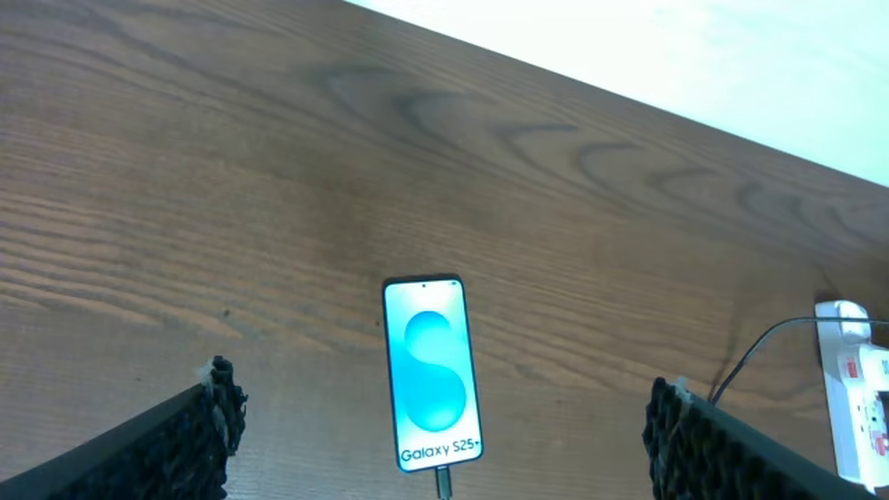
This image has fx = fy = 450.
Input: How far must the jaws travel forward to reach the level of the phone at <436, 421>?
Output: The phone at <436, 421>: 8.2 inches.
